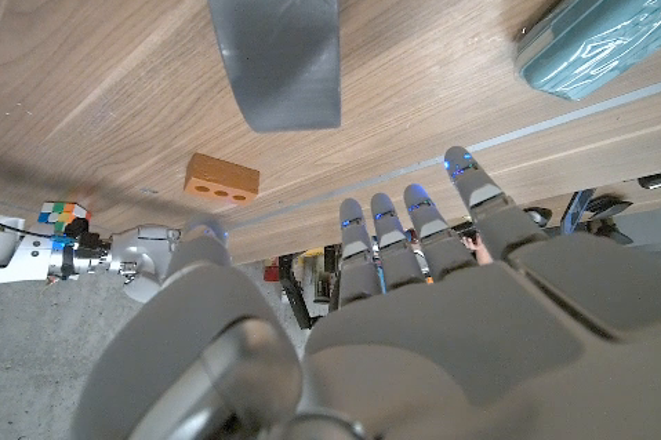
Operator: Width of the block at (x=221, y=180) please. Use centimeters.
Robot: Best guess: 5.9 centimetres.
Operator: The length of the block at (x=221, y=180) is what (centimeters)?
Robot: Approximately 10.3 centimetres.
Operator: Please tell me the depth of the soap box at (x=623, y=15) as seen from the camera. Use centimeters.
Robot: Somewhere near 21.2 centimetres.
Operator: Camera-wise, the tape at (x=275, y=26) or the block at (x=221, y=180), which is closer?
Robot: It's the tape.
